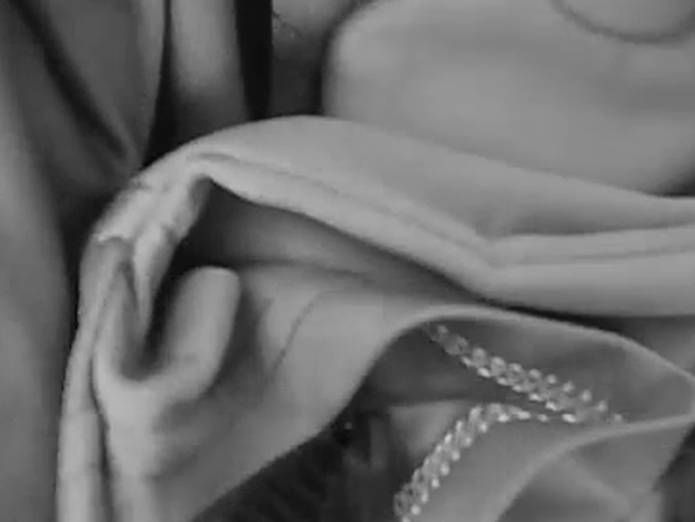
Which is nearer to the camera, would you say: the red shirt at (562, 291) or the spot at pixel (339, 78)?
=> the red shirt at (562, 291)
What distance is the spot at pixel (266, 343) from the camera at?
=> 10.7 cm
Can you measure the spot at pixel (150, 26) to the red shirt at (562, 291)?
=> 5.9 cm
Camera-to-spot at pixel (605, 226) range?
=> 10.4 cm
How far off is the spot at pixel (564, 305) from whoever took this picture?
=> 9.8 cm
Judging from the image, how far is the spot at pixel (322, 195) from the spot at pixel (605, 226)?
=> 3.5 cm
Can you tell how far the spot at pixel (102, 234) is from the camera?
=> 10.2 cm
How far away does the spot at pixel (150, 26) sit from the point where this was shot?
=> 11.0 cm
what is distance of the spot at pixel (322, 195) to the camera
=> 9.9 cm
